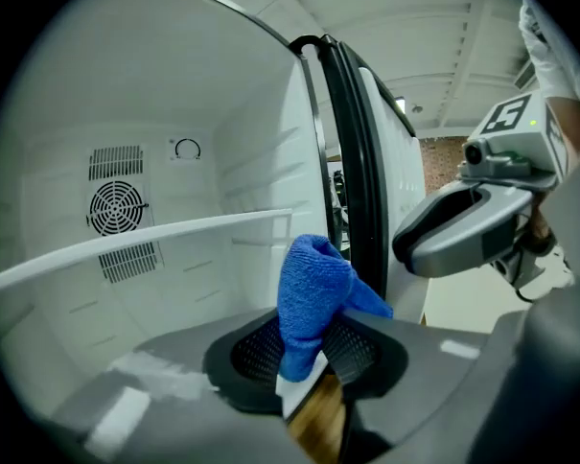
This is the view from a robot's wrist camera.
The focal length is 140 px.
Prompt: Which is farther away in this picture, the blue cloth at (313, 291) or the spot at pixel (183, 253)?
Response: the spot at pixel (183, 253)

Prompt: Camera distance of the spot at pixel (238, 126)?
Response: 0.192m

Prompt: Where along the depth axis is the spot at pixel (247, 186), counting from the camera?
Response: 0.200m

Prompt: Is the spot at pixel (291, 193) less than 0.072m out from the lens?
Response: no

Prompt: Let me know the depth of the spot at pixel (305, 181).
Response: 0.143m

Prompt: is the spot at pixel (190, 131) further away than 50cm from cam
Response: no

